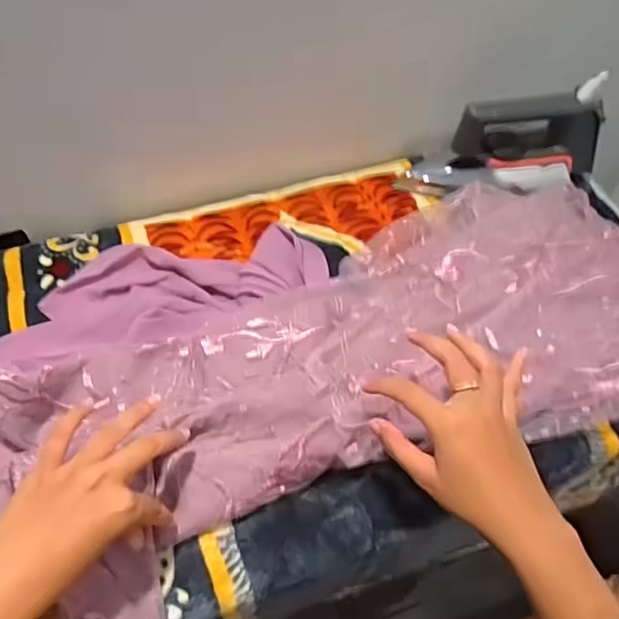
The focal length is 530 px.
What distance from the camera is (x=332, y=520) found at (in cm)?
42.4

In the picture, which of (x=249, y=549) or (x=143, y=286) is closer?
(x=249, y=549)

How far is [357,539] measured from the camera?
429 mm

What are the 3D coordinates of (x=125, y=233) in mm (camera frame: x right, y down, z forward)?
(-205, -83, 577)

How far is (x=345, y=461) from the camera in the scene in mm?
429

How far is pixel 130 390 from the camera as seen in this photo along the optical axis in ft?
1.46

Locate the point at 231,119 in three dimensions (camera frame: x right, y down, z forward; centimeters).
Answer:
(-10.1, -24.2, 68.2)

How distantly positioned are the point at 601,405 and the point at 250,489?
1.024 ft

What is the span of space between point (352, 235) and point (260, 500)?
0.32 metres

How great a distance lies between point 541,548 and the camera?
1.067ft

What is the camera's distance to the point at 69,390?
43.0 centimetres

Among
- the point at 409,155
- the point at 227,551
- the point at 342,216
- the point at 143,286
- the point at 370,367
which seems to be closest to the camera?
the point at 227,551

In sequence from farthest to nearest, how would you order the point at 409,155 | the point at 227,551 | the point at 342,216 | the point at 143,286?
1. the point at 409,155
2. the point at 342,216
3. the point at 143,286
4. the point at 227,551

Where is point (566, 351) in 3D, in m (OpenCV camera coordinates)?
(0.229, 0.039, 0.498)

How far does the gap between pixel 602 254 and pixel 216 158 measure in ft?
1.51

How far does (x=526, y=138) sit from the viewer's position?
682 millimetres

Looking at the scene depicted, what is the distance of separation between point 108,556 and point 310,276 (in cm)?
30.3

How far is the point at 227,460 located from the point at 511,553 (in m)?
0.20

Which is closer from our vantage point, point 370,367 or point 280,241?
point 370,367

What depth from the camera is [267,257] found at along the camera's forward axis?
0.55 m

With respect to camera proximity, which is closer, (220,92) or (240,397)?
(240,397)

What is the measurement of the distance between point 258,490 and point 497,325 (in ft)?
0.86

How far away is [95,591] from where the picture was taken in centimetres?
35.8
